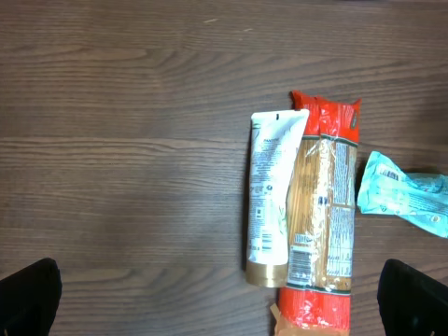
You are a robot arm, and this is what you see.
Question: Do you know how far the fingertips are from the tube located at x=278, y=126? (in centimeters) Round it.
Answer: 30cm

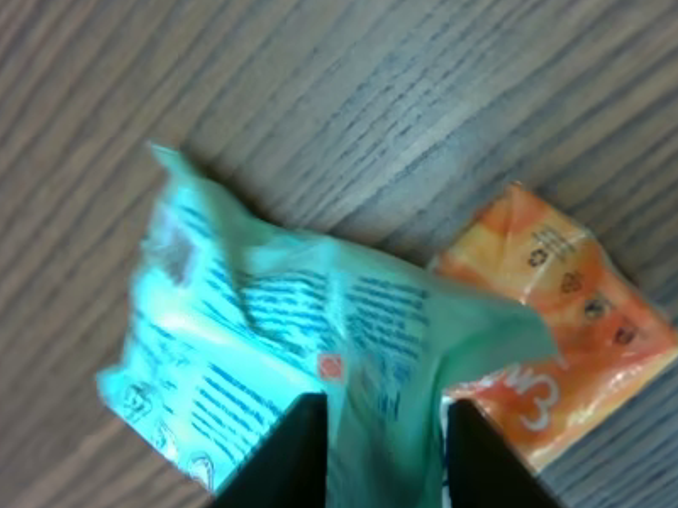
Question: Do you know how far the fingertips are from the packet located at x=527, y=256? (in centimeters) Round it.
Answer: 6cm

